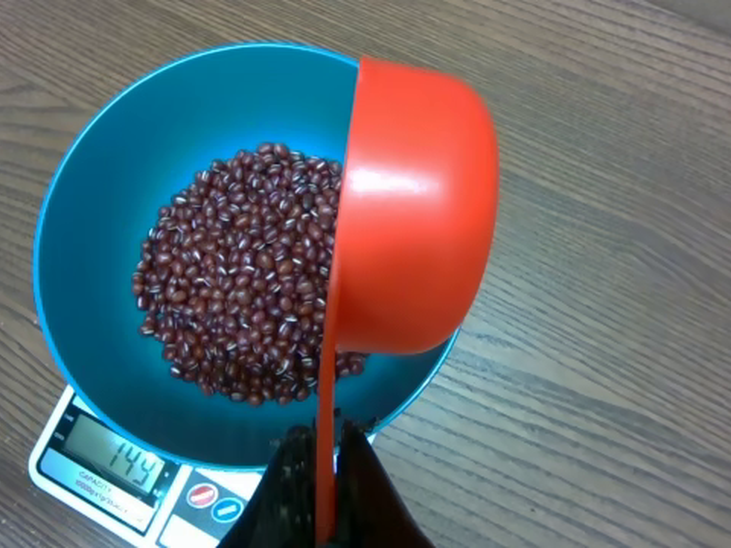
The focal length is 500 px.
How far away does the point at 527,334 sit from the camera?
0.281 metres

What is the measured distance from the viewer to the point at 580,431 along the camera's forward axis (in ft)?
0.887

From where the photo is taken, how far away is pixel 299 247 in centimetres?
22.6

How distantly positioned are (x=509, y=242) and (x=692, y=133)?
0.138 meters

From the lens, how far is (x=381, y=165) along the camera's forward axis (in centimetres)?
9.7

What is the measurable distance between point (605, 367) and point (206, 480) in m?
0.219

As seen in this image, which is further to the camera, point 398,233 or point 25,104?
point 25,104

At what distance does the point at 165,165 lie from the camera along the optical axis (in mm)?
228

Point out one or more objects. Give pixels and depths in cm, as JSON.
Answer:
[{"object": "blue bowl", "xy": [84, 215], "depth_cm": 19.7}, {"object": "orange scoop", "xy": [410, 229], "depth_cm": 9.7}]

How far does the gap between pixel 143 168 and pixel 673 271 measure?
292mm

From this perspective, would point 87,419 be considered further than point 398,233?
Yes

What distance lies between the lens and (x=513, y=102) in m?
0.315

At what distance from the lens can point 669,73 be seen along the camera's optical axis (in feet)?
1.061

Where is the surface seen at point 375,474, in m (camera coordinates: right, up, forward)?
(0.001, -0.029, 0.071)

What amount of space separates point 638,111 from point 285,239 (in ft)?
0.792

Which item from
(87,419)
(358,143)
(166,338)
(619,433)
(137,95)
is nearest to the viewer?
(358,143)

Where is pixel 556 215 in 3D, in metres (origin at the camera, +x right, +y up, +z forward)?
(0.112, 0.035, 0.298)

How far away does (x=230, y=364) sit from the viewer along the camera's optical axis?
8.68 inches
